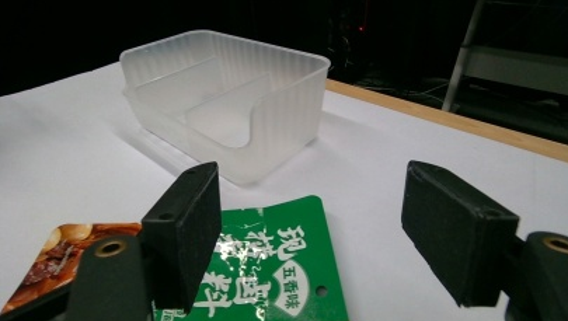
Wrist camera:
Assess if pixel <199, 220> is at a larger distance from the camera than pixel <397, 299>. Format: JSON

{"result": false}

Assess if pixel <362, 234> is at a larger distance from the camera than pixel <164, 262>. Format: JSON

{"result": true}

Assess if pixel <164, 168> is at a larger distance from the camera than pixel <205, 247>. Format: JSON

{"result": true}

Compute the depth of pixel <448, 208> in camera coordinates. In centimeters, please. Format: JSON

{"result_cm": 7.5}

